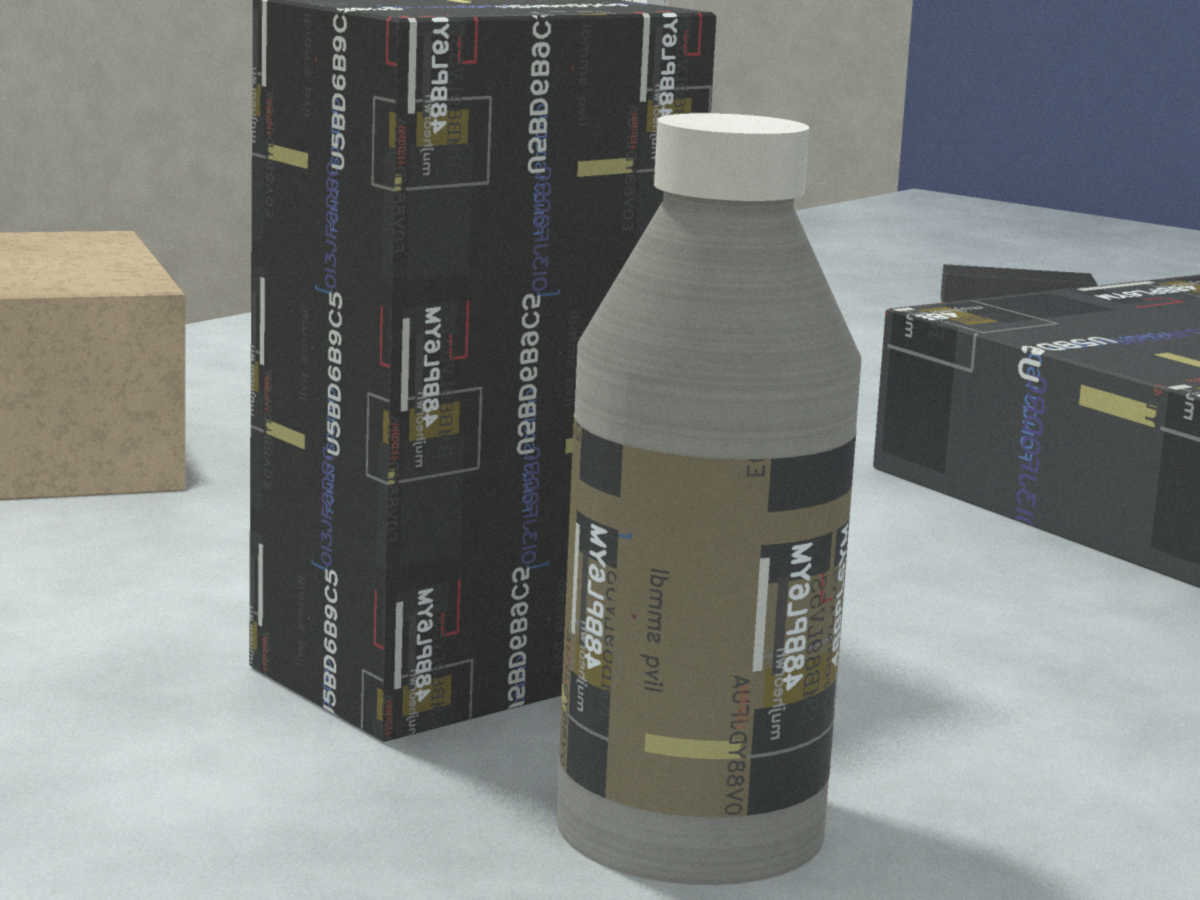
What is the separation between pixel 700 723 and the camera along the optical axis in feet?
1.49

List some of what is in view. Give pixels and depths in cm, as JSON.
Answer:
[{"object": "bottle", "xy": [709, 525], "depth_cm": 44.2}]

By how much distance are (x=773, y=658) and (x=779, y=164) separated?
9.7 centimetres

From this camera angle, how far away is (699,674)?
1.476 ft

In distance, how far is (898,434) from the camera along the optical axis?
762 mm

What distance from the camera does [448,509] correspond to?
1.710ft

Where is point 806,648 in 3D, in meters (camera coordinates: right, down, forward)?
(0.041, 0.040, 0.457)

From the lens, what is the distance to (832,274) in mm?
1118

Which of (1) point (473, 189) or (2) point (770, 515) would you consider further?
(1) point (473, 189)

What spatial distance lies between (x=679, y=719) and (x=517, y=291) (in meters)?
0.12

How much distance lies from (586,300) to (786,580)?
0.367 ft

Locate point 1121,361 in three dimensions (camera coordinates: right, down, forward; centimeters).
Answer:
(16.0, -2.7, 69.7)

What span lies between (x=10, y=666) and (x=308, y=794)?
0.11 m

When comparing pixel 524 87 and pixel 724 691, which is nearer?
pixel 724 691

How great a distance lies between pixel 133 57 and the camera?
4666 mm

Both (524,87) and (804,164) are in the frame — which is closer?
(804,164)

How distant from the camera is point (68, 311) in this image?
2.247 feet

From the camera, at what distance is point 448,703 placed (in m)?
0.54
